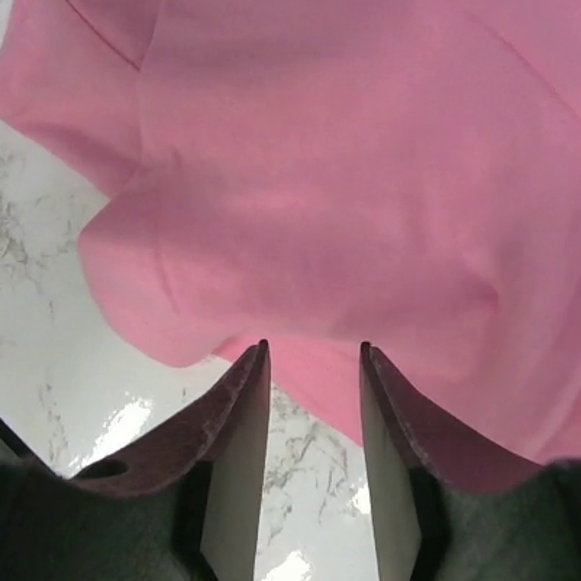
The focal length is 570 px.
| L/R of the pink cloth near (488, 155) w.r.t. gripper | right |
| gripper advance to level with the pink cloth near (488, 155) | 2.7 in |
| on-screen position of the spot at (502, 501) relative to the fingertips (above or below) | below |
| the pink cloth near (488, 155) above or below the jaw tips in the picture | above |
